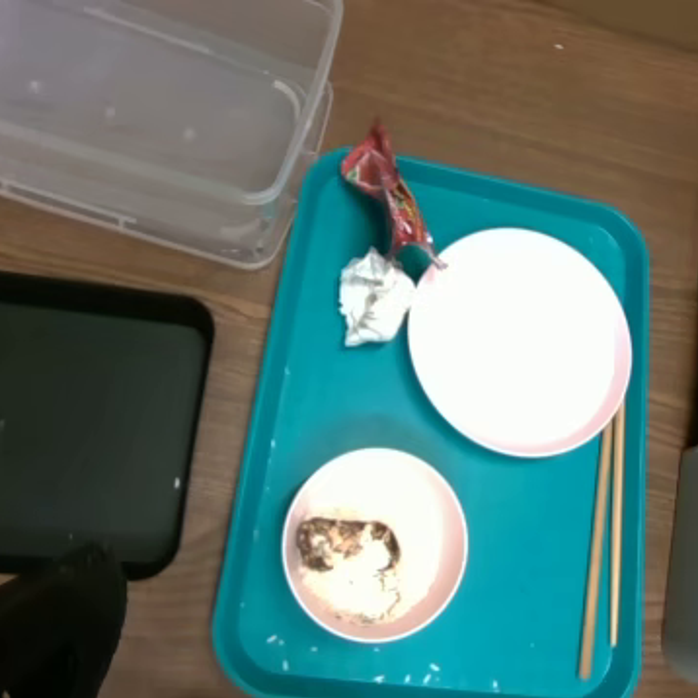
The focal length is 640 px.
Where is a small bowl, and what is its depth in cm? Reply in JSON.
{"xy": [377, 484], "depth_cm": 44.9}
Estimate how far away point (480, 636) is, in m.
0.451
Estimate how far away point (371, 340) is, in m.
0.473
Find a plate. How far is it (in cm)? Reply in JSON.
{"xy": [519, 332], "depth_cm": 51.9}
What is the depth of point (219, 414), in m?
0.453
